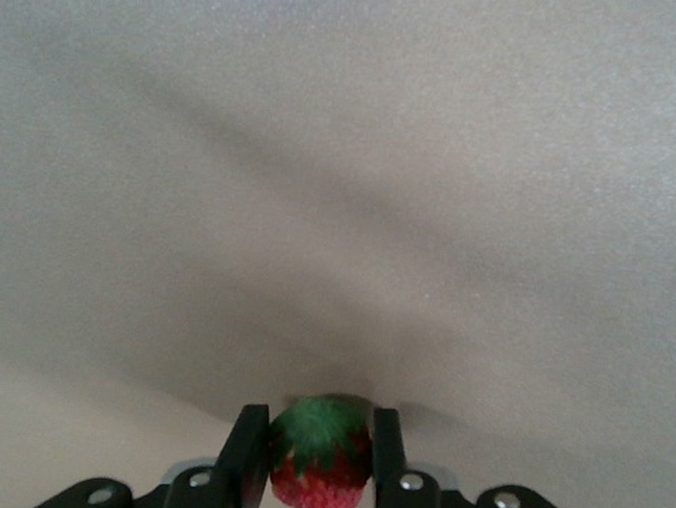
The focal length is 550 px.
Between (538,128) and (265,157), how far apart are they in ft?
0.231

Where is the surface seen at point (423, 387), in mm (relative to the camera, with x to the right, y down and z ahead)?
(25, 39, 160)

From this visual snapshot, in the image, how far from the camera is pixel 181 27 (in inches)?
5.54

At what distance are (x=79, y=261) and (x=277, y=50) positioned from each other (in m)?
0.086

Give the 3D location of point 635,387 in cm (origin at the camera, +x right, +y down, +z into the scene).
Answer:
(8.3, 3.7, 15.0)

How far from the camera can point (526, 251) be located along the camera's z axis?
5.64 inches

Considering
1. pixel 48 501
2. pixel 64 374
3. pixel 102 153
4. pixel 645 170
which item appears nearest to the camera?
pixel 48 501

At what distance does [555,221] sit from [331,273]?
0.061 metres

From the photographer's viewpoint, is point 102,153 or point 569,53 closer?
point 569,53

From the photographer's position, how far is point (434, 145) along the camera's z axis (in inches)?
5.47

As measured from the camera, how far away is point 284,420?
153mm

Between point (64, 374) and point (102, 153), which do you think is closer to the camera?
point (102, 153)

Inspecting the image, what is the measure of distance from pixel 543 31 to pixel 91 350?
0.158m

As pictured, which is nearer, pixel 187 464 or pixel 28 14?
pixel 28 14

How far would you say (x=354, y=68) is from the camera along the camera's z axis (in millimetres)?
137

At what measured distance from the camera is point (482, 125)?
136 millimetres

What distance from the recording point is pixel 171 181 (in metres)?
0.154

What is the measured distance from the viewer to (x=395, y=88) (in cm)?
13.7

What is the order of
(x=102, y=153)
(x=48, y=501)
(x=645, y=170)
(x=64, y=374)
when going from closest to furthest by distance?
1. (x=48, y=501)
2. (x=645, y=170)
3. (x=102, y=153)
4. (x=64, y=374)

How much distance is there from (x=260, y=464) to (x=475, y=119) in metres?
0.108

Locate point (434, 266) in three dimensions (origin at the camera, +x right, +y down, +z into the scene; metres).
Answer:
(0.026, 0.003, 0.149)

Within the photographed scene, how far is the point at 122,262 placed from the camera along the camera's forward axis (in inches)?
6.43

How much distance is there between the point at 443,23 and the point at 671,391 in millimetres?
116
